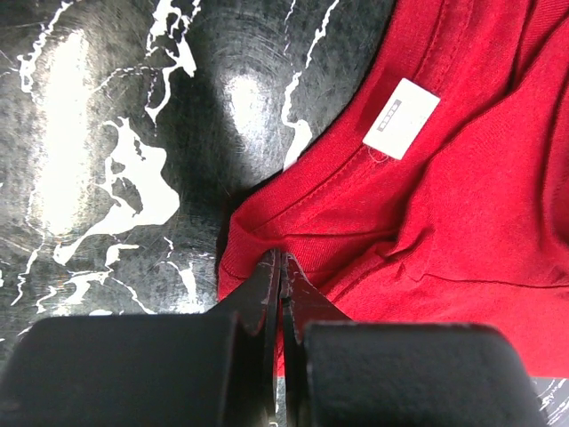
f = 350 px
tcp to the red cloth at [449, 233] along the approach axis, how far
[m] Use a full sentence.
To be level with the red cloth at [449, 233], the gripper must still advance 0.024 m.
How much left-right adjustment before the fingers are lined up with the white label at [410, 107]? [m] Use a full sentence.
The lateral offset of the white label at [410, 107] from the gripper fingertips is 0.046 m right.
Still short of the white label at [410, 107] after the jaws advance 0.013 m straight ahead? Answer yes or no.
Yes
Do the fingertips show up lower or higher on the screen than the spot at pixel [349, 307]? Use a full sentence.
The fingertips are higher in the photo.
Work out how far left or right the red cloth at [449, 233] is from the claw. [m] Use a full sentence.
The horizontal offset in the image from the tool tip to the red cloth at [449, 233] is 0.083 m right.
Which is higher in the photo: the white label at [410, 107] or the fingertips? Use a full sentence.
The white label at [410, 107] is higher in the photo.
